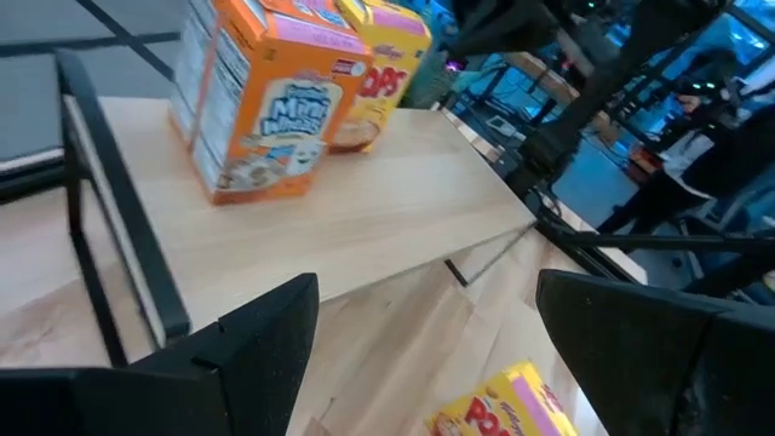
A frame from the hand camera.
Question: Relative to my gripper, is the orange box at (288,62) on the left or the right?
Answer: left

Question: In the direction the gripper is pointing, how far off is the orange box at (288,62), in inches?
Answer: 4.6

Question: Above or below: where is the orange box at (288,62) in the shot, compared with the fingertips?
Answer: above

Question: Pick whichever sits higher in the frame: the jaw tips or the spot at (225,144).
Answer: the spot at (225,144)

